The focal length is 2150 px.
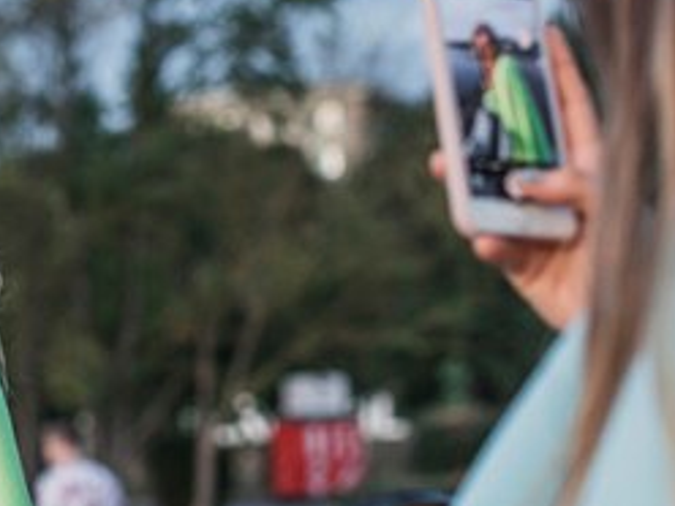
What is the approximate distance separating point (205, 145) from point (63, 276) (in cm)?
360

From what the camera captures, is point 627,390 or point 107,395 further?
point 107,395

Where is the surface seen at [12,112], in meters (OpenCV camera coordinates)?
(-5.95, -2.57, 39.06)

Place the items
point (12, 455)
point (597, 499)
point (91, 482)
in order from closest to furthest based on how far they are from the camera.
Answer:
point (597, 499) → point (12, 455) → point (91, 482)

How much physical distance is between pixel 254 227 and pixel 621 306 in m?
38.3

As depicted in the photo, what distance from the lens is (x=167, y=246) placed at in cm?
4051

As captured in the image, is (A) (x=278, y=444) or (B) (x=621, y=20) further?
(A) (x=278, y=444)

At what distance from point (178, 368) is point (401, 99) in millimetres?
7062

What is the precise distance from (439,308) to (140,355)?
21.3ft

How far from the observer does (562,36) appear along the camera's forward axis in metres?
1.68

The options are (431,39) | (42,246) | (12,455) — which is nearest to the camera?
(431,39)

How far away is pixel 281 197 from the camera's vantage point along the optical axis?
129ft

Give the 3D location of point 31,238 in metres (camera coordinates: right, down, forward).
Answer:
(-5.55, -0.27, 38.73)

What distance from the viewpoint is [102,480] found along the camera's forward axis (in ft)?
46.0

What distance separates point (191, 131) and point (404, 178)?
4356 mm

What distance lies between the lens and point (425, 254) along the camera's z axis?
44.8m

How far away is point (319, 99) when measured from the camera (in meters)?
43.8

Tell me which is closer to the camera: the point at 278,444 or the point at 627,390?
the point at 627,390

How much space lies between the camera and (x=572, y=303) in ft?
5.23

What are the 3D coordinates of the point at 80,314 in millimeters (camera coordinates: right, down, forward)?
(-4887, 1168, 40678)

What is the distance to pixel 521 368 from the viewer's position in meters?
49.7

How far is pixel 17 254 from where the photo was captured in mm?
38747

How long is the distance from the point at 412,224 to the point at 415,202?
3.13 feet
